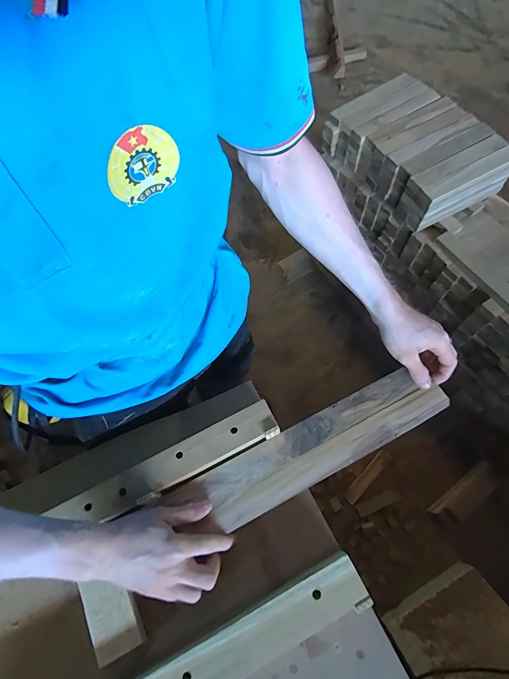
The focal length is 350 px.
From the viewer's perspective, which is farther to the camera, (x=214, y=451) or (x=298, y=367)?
(x=298, y=367)

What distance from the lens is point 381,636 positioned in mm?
402

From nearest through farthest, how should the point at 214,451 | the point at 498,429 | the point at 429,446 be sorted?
the point at 214,451 < the point at 498,429 < the point at 429,446

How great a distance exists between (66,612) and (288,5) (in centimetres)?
63.3

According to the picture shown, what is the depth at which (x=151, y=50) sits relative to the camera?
18.2 cm

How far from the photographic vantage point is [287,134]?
0.318 metres

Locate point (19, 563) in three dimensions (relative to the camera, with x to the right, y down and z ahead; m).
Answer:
(-0.215, 0.206, 0.324)

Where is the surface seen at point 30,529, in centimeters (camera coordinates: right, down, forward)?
(-21.3, 18.1, 33.6)

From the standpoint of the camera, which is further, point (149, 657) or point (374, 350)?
point (374, 350)

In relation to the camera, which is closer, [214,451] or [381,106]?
[214,451]

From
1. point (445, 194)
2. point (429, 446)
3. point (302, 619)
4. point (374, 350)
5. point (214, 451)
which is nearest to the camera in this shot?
point (302, 619)

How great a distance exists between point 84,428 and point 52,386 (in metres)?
0.099

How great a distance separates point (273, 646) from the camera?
0.362m

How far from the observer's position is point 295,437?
18.77 inches

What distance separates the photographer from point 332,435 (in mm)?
476

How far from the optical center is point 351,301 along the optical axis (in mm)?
1368

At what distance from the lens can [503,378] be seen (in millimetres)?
859

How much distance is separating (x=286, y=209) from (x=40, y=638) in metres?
0.583

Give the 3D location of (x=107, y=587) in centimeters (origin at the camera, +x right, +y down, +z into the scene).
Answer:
(-17.4, 29.3, 41.7)

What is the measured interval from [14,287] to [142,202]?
0.328 feet

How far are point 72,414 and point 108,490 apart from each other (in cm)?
10.7

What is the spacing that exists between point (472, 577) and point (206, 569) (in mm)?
981

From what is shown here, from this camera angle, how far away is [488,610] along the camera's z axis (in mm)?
928
